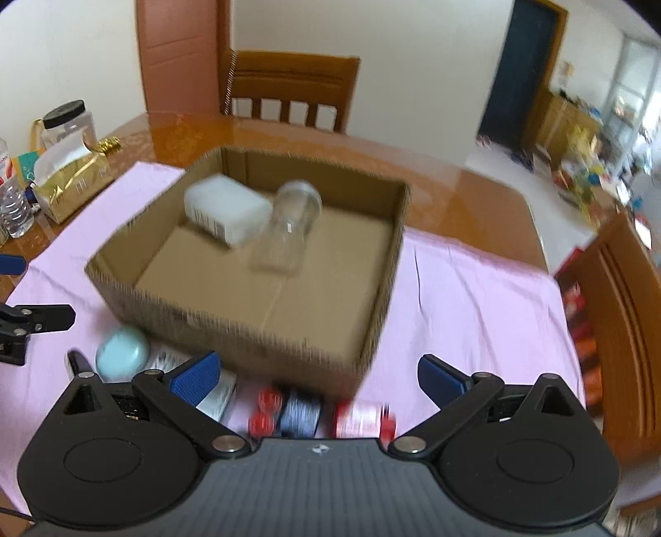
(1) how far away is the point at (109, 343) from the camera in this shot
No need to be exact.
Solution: Approximately 0.23 m.
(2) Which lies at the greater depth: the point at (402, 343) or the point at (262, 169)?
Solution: The point at (262, 169).
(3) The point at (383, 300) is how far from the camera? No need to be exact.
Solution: Approximately 0.22 m.
